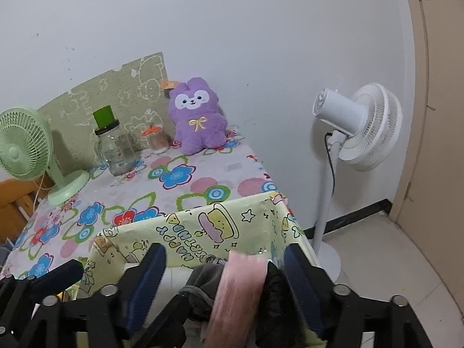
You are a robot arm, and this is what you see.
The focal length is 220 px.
To drag a cursor across this photo from the purple plush to the white floor fan, which way would you move the mouse, left or right?
A. right
B. left
Answer:
A. right
After a horizontal flip of the image, would the white floor fan sit on the left side of the purple plush?
A. no
B. yes
Answer:
B. yes
